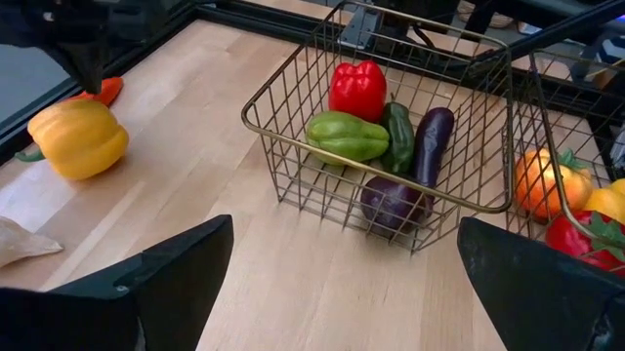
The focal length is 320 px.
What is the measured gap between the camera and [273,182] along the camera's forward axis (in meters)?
0.344

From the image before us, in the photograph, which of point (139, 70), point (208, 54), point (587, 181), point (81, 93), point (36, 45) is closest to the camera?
point (36, 45)

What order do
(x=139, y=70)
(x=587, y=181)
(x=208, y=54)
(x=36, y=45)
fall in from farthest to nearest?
(x=208, y=54)
(x=139, y=70)
(x=587, y=181)
(x=36, y=45)

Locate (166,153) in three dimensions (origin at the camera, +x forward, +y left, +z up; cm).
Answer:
(37.7, 17.8, 3.0)

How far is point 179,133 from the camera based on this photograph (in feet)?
1.314

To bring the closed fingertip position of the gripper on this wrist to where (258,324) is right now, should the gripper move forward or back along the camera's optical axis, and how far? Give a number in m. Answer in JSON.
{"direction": "forward", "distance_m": 0.157}

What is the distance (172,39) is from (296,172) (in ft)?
1.174

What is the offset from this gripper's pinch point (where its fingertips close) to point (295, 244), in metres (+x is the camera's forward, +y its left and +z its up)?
(0.208, 0.030, -0.047)

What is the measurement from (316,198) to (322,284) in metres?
0.098

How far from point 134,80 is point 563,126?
0.656 meters

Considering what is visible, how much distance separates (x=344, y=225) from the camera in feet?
1.097

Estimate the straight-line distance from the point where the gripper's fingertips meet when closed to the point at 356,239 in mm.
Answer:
225

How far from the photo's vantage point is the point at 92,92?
1.110 feet

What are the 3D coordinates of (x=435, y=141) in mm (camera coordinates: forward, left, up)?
(379, -144, 44)

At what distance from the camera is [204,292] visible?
0.290 feet

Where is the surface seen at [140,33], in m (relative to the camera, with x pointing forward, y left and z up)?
(0.288, 0.161, 0.133)

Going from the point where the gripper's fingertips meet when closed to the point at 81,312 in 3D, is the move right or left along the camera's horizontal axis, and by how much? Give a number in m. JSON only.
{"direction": "left", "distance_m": 0.047}

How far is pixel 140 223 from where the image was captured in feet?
1.034

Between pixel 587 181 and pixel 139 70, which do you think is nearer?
pixel 587 181

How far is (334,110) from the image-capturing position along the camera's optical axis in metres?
0.401

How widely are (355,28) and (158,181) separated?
43.7 centimetres

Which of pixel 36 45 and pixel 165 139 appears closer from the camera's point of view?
pixel 36 45

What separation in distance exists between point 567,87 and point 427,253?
43.4 centimetres

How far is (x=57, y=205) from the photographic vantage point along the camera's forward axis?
0.320m

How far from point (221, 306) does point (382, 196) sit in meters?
0.176

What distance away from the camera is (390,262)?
31.4 centimetres

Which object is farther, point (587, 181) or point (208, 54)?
point (208, 54)
